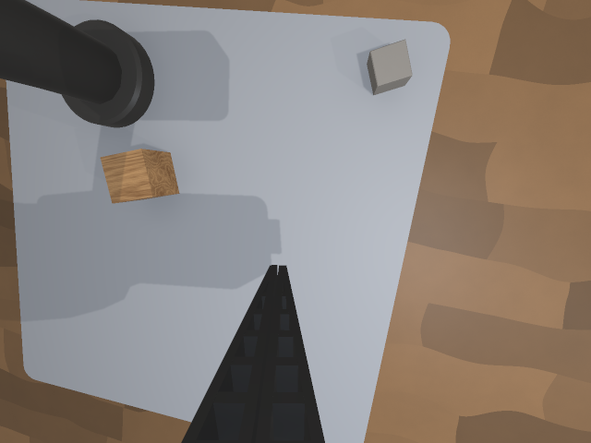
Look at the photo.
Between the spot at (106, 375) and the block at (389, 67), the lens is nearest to the block at (389, 67).
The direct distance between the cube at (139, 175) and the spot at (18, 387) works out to 14 in.
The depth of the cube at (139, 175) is 9 in.
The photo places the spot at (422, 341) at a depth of 10 in.
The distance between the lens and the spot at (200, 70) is 10 in.
